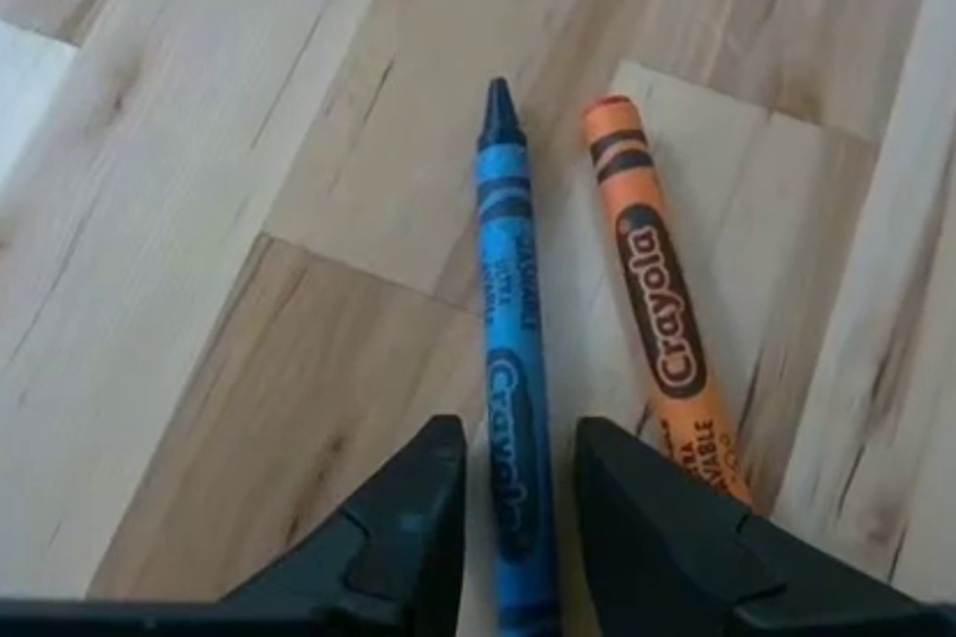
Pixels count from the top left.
> If the blue crayon at [505, 343] should be pushed away from the orange crayon at [663, 320], do the fingers go on its right or left side in the camera image?
Right.
> Going by the picture, should the orange crayon at [663, 320] be shifted right or left to make it more off-centre?
Right.
